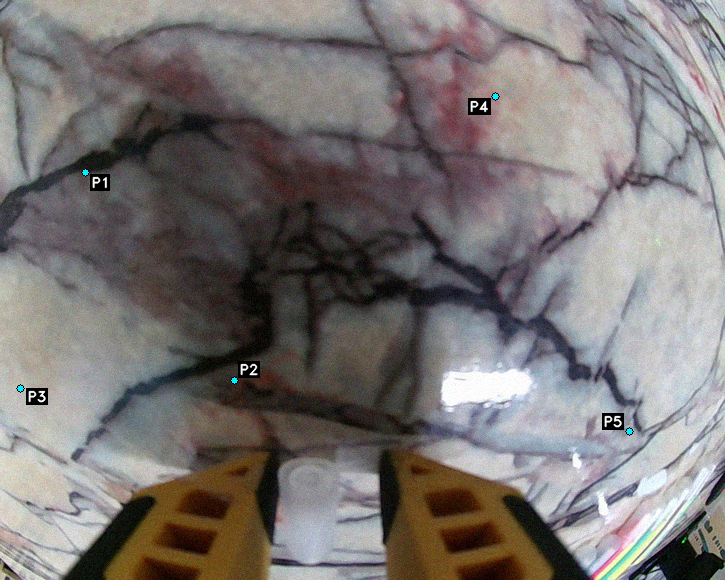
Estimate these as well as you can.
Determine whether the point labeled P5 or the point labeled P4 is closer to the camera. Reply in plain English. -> When the point labeled P5 and the point labeled P4 are compared by distance to the camera, the closer is the point labeled P4.
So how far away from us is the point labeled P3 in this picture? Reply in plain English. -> Relative to the camera, the point labeled P3 sits at a depth of 8.3 cm.
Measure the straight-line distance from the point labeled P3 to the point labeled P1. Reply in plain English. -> The direct distance between the point labeled P3 and the point labeled P1 works out to 7.5 cm.
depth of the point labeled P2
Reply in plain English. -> Judging by eye, the point labeled P2 is 8.2 cm from the camera.
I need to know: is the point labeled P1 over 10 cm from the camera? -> No
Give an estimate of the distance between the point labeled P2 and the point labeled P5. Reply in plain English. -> The distance separating the point labeled P2 and the point labeled P5 is roughly 14.5 cm.
